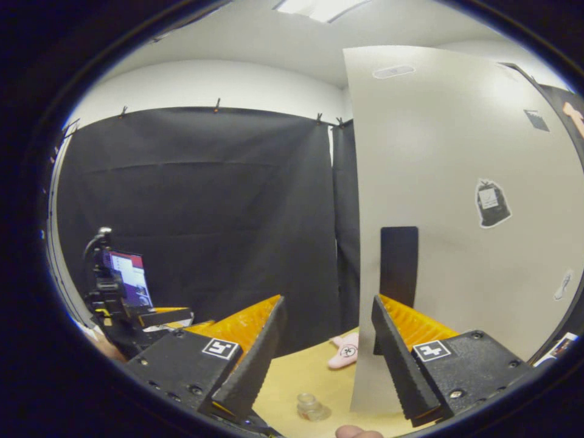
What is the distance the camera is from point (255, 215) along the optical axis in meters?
1.03

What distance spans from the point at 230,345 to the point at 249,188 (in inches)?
39.70

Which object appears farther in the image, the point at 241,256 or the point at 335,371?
the point at 241,256

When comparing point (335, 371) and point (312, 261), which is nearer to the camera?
point (335, 371)

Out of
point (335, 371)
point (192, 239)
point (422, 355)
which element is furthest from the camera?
point (192, 239)

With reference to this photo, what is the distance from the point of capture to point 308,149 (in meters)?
1.15

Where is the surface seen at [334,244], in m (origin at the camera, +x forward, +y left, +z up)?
(1.141, -0.255, -0.177)

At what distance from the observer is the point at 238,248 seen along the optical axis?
3.229 ft

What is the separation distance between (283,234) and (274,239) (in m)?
0.06

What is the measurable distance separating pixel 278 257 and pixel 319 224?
319 millimetres

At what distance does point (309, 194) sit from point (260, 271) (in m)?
0.56

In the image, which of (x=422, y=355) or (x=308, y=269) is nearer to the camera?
(x=422, y=355)

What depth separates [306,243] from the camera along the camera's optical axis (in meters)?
1.09

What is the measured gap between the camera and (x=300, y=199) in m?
1.11

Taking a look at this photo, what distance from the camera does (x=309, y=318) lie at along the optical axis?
1.04m

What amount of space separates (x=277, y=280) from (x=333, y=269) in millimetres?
344

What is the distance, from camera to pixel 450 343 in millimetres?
49

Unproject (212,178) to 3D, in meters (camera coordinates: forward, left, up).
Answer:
(0.984, 0.440, 0.246)

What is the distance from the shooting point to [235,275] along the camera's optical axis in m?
0.96

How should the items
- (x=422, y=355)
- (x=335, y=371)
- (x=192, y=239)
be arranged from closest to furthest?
(x=422, y=355)
(x=335, y=371)
(x=192, y=239)

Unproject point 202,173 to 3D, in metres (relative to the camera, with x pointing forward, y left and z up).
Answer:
(0.973, 0.501, 0.282)

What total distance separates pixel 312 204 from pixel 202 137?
0.82m

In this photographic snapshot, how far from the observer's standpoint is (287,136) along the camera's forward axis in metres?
1.10
